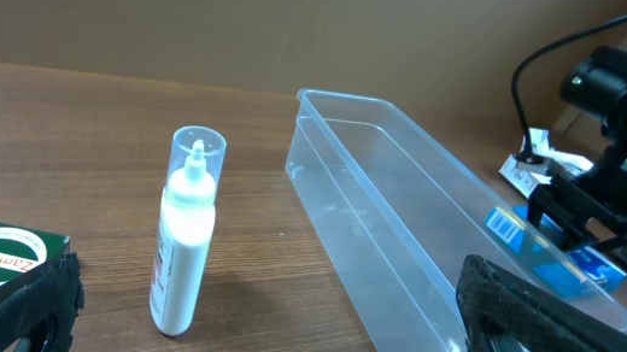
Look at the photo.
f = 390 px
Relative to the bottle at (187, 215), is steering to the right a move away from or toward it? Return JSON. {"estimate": "away from"}
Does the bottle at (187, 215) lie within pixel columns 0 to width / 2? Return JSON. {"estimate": "yes"}
